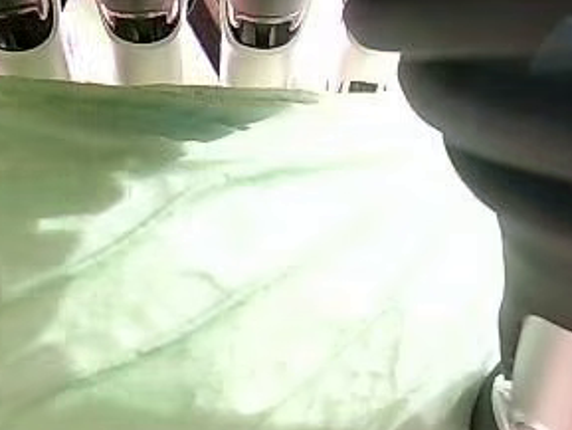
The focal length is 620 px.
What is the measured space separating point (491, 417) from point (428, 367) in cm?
1.4

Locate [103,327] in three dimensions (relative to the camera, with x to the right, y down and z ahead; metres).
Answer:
(-0.028, 0.017, 0.091)

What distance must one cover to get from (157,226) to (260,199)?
2.1 cm

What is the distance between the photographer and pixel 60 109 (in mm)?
105

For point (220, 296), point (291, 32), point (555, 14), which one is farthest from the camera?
point (291, 32)

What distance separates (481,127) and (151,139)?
0.061 m

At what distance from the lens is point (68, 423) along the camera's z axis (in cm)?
8.4

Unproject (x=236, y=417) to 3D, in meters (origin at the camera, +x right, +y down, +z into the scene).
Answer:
(-0.008, 0.032, 0.095)

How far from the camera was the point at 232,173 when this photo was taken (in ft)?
0.374

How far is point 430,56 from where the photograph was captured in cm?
7.2

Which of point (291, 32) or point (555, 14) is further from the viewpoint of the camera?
point (291, 32)

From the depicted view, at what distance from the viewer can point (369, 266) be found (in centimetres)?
11.8

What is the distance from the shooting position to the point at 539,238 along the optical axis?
0.074 metres

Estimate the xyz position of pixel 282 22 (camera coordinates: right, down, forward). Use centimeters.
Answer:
(-0.2, -3.7, 12.8)

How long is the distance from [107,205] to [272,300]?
3.2cm

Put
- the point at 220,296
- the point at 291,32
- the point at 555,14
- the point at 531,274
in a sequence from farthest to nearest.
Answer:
the point at 291,32
the point at 220,296
the point at 531,274
the point at 555,14

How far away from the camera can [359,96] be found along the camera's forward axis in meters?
0.140

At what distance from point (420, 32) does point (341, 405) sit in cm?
6.4

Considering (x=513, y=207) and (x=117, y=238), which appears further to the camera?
(x=117, y=238)

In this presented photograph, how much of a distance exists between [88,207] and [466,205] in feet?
0.248

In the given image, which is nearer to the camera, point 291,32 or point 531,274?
point 531,274

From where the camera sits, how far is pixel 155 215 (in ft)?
0.334

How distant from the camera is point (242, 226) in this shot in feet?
0.356
